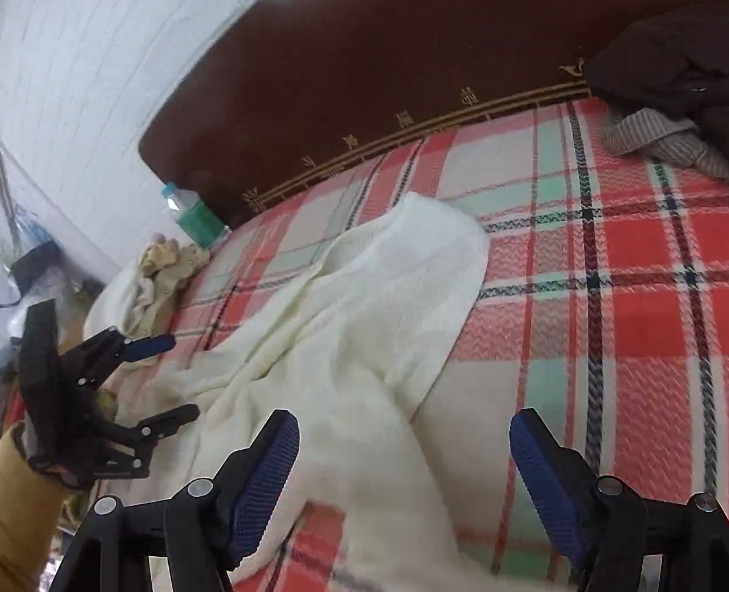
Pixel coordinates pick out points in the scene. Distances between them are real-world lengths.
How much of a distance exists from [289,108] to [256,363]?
1.001 ft

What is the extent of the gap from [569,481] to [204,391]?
291 mm

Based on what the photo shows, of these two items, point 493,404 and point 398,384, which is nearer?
point 493,404

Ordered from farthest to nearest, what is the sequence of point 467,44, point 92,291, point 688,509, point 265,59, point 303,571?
point 92,291, point 265,59, point 467,44, point 303,571, point 688,509

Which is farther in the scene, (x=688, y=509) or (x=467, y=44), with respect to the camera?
(x=467, y=44)

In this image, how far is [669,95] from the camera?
13.2 cm

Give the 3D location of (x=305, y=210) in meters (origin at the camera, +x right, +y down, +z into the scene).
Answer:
(-0.071, -0.101, 0.417)

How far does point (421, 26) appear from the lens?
266 mm

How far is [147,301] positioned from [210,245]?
6.85 inches

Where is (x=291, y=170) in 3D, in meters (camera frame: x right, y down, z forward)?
(-0.103, -0.173, 0.473)

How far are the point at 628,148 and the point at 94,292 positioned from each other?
1.702 metres

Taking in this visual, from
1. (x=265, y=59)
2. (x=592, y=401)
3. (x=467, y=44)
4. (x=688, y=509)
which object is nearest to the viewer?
(x=688, y=509)

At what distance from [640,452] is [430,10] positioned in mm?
359

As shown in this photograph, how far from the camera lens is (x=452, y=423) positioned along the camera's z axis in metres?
0.154

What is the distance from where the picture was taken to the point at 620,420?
0.353ft

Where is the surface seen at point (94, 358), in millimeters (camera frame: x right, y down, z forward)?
(-244, 50, 254)

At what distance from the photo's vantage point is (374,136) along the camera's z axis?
389 mm

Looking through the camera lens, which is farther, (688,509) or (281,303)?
(281,303)

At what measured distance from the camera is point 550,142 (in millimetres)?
226

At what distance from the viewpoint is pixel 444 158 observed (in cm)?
29.5

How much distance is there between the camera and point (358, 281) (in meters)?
0.255

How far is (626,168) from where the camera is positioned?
17.0cm

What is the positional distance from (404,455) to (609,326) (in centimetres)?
11.0
